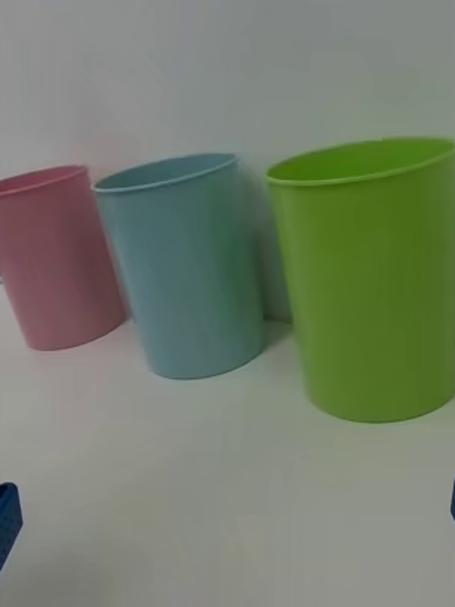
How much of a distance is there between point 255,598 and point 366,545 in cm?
8.5

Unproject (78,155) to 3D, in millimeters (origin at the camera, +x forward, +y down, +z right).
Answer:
(866, -216, -218)

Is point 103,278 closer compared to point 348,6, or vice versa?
point 348,6

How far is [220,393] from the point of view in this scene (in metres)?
0.62

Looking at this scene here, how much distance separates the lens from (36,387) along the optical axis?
71.6 centimetres

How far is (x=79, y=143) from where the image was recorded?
855 millimetres

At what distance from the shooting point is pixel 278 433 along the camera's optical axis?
0.53 meters

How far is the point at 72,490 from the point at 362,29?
49.7cm

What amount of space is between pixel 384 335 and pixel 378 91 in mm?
244

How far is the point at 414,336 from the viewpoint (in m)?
0.49

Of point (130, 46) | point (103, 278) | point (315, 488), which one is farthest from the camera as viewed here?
point (103, 278)

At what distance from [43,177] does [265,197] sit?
0.36m

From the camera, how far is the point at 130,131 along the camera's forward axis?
2.578ft

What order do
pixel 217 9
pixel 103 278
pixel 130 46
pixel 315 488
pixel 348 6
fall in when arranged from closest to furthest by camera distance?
pixel 315 488, pixel 348 6, pixel 217 9, pixel 130 46, pixel 103 278

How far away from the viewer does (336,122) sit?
0.60 m

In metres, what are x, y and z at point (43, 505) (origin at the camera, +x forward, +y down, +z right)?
(0.500, 0.175, -0.159)

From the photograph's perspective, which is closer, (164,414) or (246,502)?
(246,502)

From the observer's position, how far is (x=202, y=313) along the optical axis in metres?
0.63

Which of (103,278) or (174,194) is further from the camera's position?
(103,278)

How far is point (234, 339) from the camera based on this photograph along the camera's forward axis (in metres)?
0.65

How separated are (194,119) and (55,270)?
262 millimetres

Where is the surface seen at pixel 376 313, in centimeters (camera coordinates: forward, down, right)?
(47.7, 0.8, 12.2)

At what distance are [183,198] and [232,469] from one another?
0.858 ft
